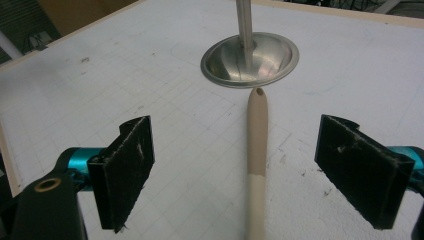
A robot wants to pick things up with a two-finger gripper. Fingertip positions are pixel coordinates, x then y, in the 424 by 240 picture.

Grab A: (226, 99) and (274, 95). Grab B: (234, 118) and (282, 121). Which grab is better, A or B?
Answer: B

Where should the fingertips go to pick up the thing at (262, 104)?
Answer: [[236, 141], [279, 141]]

